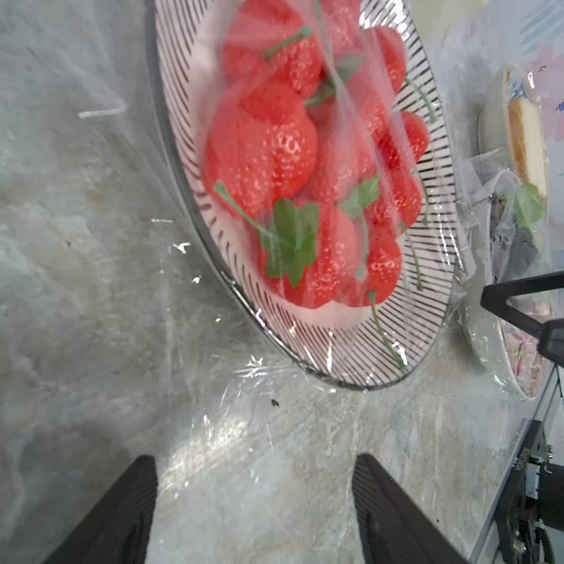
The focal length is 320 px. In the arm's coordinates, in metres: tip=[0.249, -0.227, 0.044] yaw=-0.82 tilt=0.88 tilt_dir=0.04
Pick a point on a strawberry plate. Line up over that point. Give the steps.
Strawberry plate: at (362, 351)
Where the gripper would land: (208, 441)
Error right in the picture ≈ 0.068 m
Error up in the picture ≈ 0.031 m
Picture right, in the arm's axes = (cos(yaw), sin(yaw)) = (cos(-0.82), sin(-0.82)) = (0.682, -0.731)
Picture up, in the arm's axes = (-sin(yaw), cos(yaw)) = (0.731, 0.682)
Move = error right × picture right + error up × picture up = 0.068 × (0.682, -0.731) + 0.031 × (0.731, 0.682) = (0.069, -0.029) m
Goal = tip + move = (0.249, -0.227) + (0.069, -0.029) = (0.318, -0.256) m
Distance to move = √(0.069² + (-0.029)²) = 0.075 m
Already lined up (within 0.02 m)? 0.075 ≥ 0.02, so no
